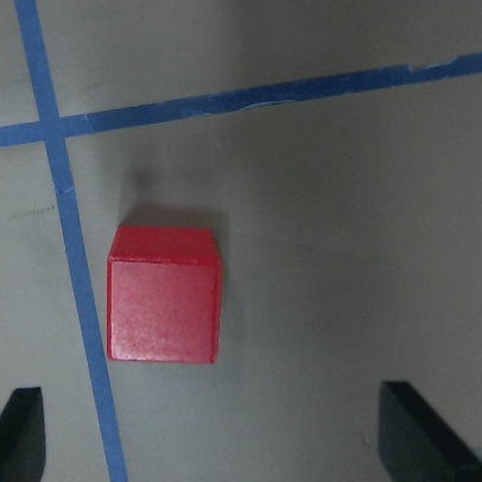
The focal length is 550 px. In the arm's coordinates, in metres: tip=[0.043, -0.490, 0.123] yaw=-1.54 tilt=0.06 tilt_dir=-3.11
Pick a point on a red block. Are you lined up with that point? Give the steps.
Red block: at (165, 268)
Going straight down, the gripper lands at: (194, 301)
Gap right in the image ≈ -0.013 m
Gap up in the image ≈ 0.014 m
Image right, in the arm's axes = (cos(yaw), sin(yaw)) = (cos(-1.54), sin(-1.54)) = (0.031, -1.000)
Image up, in the arm's axes = (-sin(yaw), cos(yaw)) = (1.000, 0.031)
Move = gap right · image right + gap up · image up = -0.013 · (0.031, -1.000) + 0.014 · (1.000, 0.031) = (0.014, 0.013) m
Target = tip + move = (0.043, -0.490) + (0.014, 0.013) = (0.057, -0.477) m
Length of the move = √(0.014² + 0.013²) = 0.019 m
Lined up (within 0.02 m)? 0.019 < 0.02, so yes
